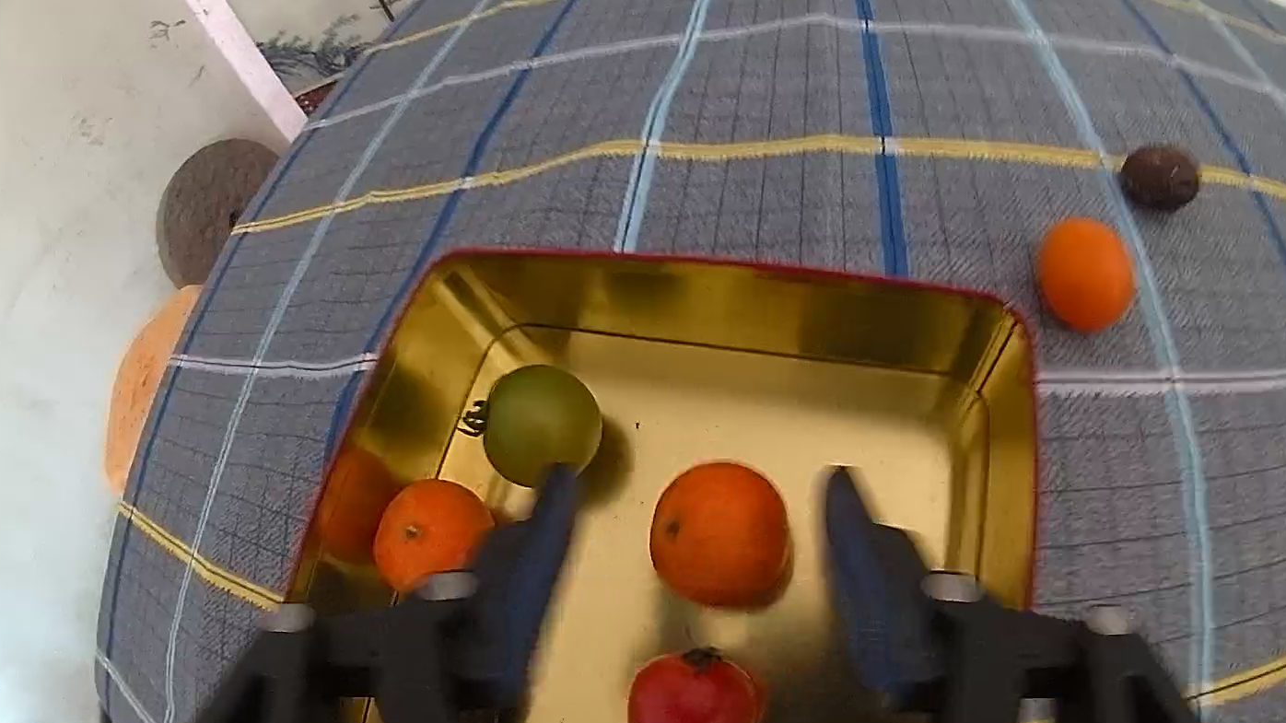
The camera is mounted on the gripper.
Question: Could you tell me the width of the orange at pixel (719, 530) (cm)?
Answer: 3.5 cm

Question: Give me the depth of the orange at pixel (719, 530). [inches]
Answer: 5.0 in

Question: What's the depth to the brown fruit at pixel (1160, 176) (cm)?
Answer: 16.5 cm

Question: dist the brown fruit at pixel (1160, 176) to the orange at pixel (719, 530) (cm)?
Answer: 21.5 cm

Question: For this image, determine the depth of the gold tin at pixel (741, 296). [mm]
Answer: 150 mm

